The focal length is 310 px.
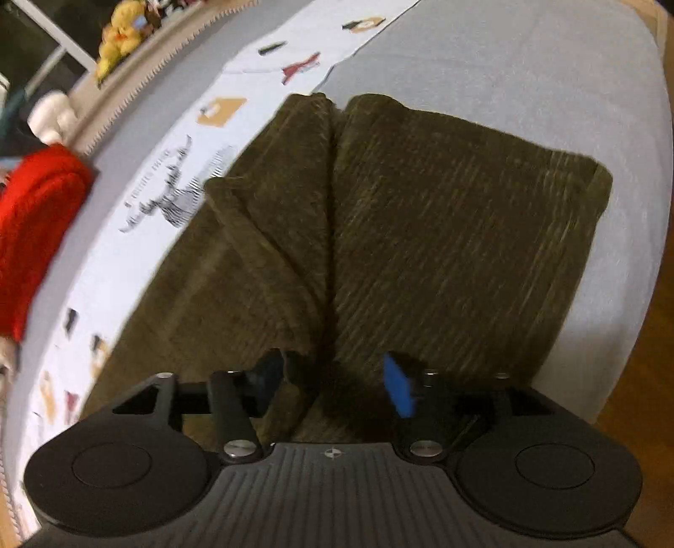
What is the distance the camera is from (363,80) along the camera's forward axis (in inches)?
11.81

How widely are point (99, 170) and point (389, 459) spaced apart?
102.4 cm

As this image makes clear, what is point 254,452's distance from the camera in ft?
0.182

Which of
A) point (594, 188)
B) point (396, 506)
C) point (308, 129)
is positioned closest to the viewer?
point (396, 506)

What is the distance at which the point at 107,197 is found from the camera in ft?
1.801

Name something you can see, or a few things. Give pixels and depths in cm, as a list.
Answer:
- smooth grey bed sheet (527, 68): 21.4 cm

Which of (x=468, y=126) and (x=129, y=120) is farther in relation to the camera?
(x=129, y=120)

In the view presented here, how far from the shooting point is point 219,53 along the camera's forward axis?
24.26 inches

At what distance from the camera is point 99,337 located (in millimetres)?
358

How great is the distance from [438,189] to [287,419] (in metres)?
0.172

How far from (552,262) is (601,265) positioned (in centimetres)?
3.7

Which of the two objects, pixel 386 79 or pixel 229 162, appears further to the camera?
pixel 229 162

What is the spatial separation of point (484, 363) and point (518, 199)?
4.23 inches

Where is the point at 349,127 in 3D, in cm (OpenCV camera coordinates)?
(1.3, -13.4, 25.0)

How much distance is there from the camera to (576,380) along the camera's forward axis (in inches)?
5.00

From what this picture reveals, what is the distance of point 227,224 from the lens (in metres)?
0.240

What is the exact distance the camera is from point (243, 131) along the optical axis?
362mm

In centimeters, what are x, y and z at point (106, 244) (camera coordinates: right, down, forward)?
(-40.2, -6.7, 45.1)
